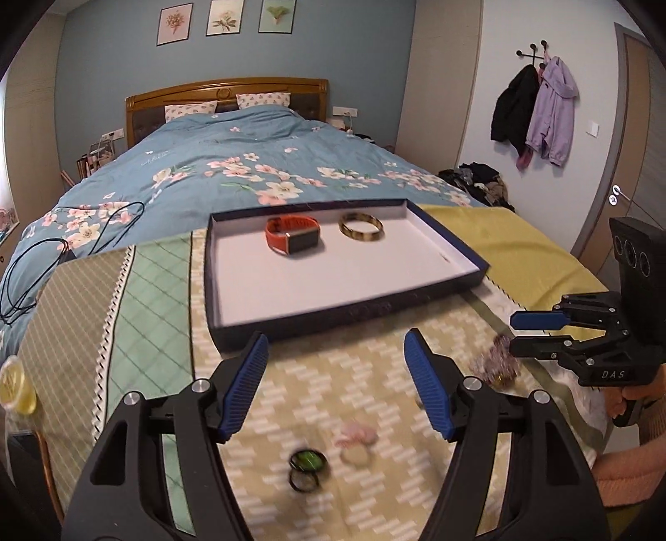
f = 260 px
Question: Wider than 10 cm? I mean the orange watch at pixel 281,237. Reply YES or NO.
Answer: NO

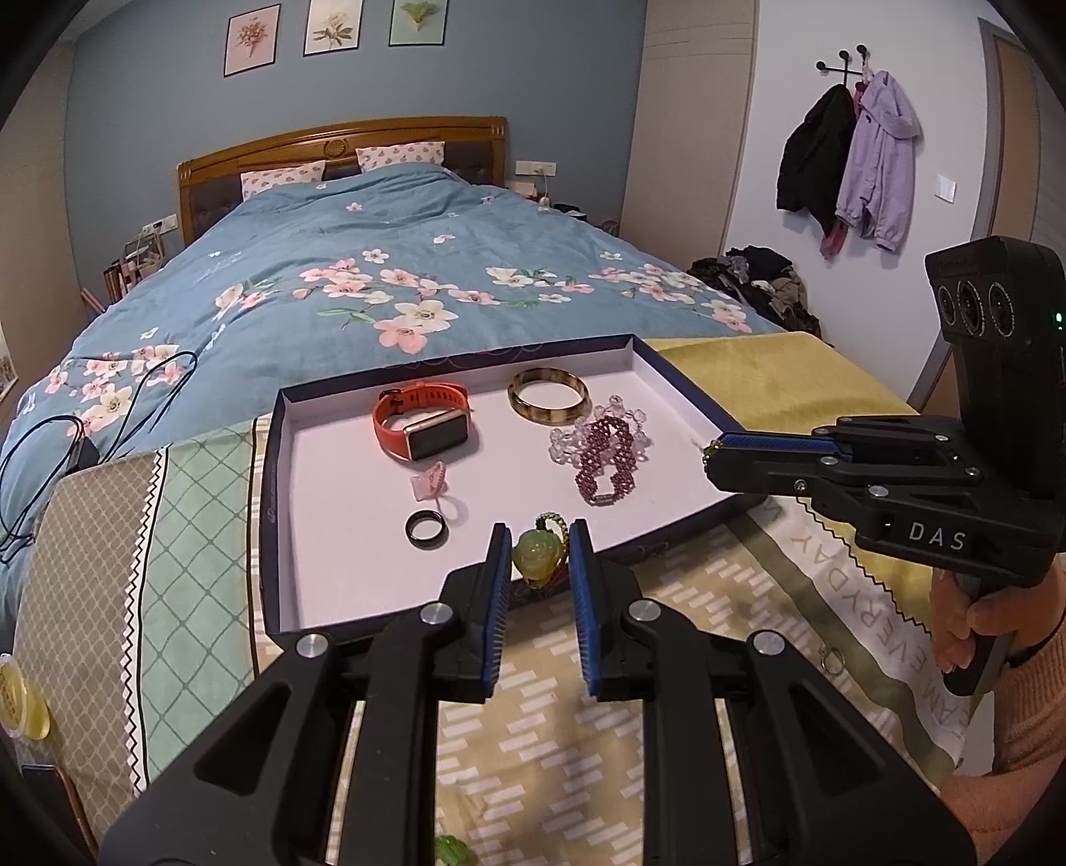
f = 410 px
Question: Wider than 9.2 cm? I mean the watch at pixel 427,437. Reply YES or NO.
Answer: NO

